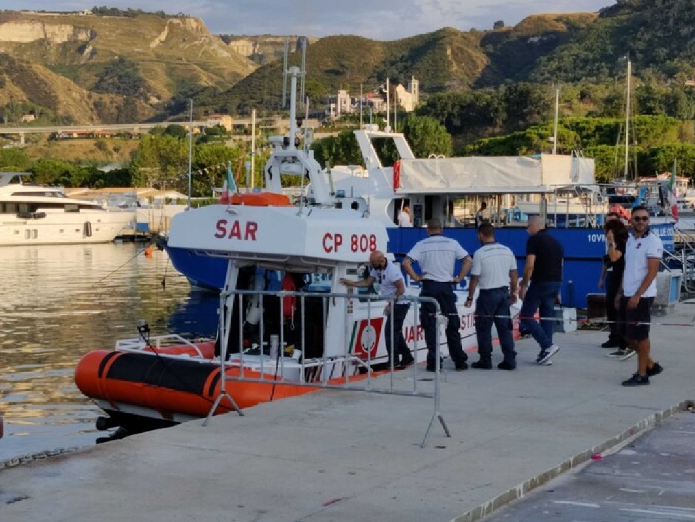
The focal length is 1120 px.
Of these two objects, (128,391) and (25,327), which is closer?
(128,391)

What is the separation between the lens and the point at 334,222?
483 inches

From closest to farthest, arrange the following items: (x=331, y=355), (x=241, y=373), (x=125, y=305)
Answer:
(x=241, y=373) → (x=331, y=355) → (x=125, y=305)

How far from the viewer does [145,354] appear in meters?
12.3

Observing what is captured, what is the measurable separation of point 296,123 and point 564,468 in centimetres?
976

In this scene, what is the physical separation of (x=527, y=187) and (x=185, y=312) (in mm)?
9490

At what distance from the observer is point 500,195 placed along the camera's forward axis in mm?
29576

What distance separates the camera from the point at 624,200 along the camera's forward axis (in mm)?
40679

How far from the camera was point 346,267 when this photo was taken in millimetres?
12790

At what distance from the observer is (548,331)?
544 inches

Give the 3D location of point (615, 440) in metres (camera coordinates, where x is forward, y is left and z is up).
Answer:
(9.21, -2.19, -1.47)

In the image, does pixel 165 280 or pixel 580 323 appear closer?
pixel 580 323

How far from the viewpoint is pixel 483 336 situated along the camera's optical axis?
1288 centimetres

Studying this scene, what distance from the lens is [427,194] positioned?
98.3 feet

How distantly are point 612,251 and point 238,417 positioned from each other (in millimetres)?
6229

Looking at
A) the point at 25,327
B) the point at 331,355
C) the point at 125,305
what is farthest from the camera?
the point at 125,305

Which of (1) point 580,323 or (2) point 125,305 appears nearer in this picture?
(1) point 580,323

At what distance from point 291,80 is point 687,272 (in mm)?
15423

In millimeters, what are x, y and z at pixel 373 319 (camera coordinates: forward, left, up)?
(13264, -307, -692)

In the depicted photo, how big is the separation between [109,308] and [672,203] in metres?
16.0

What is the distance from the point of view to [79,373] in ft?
41.2

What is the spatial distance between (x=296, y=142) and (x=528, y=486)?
1087 cm

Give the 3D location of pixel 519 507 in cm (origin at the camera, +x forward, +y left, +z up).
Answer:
(740, -113, -162)
